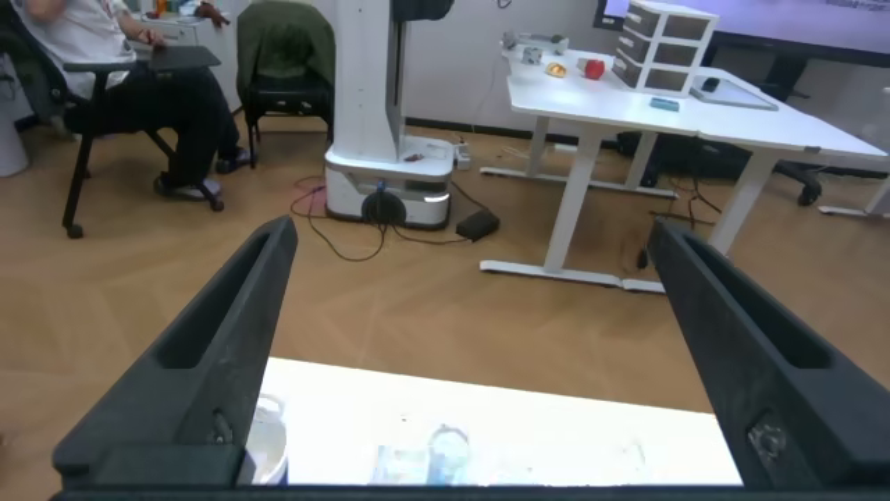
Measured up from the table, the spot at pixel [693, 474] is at 0.000 m.
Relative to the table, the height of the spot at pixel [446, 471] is 0.103 m.
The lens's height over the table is 0.411 m.
